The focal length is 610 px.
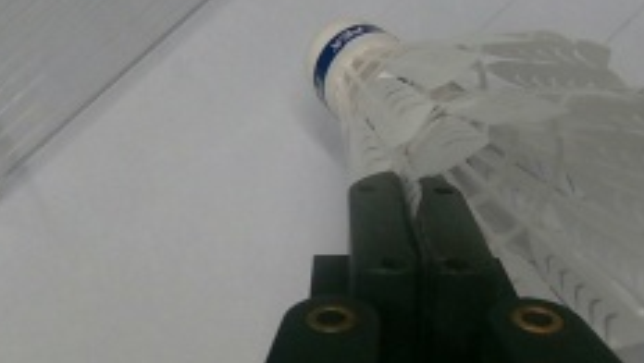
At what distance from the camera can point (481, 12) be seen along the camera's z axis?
0.178 meters

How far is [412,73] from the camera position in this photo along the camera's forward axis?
0.119m

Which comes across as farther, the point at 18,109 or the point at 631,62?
the point at 18,109

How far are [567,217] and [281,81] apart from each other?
4.18 inches

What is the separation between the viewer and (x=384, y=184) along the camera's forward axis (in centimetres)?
10.6

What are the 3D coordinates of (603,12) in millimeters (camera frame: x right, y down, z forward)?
(78, -47, 164)

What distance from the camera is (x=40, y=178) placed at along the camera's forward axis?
0.681 ft

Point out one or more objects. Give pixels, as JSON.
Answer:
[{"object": "clear plastic bin", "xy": [43, 4]}]

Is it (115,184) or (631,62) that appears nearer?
(631,62)

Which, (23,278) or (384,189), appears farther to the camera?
(23,278)

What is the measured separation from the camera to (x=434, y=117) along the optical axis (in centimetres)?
10.5

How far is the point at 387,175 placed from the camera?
0.111 meters

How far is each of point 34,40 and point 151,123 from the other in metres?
0.079

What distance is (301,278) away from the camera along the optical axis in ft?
0.515

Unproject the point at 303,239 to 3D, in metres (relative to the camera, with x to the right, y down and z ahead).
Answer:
(-0.005, 0.016, 0.162)

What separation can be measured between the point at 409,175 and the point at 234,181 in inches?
3.15

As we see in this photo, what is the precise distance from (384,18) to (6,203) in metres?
0.140

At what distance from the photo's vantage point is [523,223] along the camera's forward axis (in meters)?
0.113
